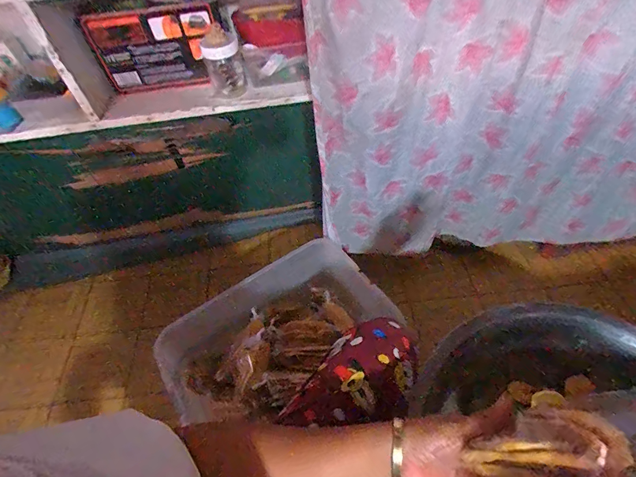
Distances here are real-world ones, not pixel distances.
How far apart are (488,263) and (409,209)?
428 millimetres

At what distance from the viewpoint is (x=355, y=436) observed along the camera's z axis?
0.344 meters

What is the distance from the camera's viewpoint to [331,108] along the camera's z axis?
2.316 feet

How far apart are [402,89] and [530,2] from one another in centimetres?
25.0

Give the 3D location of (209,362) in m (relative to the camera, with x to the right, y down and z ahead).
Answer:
(-0.244, 0.279, 0.789)

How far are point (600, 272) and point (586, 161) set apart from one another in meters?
0.461

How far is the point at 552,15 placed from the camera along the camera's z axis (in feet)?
2.057

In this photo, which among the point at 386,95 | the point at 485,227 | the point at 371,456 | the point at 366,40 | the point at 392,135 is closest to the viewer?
the point at 371,456

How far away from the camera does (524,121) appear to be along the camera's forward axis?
2.654ft

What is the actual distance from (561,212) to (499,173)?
28.4cm

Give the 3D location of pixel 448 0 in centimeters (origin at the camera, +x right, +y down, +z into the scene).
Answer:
(22.2, -40.7, 59.9)

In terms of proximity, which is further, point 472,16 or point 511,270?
point 511,270

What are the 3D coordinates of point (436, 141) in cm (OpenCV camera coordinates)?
(27.2, -22.3, 80.6)

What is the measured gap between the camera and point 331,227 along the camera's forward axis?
93.0 cm

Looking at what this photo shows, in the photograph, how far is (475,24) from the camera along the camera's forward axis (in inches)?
24.52

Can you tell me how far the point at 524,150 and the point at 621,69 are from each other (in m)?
0.230

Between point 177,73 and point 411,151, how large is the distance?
54.9 centimetres

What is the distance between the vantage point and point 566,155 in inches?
35.78

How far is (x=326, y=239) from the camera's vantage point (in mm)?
953

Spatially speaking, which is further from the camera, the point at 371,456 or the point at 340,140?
the point at 340,140

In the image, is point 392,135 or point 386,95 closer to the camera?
point 386,95

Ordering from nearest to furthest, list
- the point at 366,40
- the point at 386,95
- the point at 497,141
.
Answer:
the point at 366,40 < the point at 386,95 < the point at 497,141

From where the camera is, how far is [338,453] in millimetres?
338
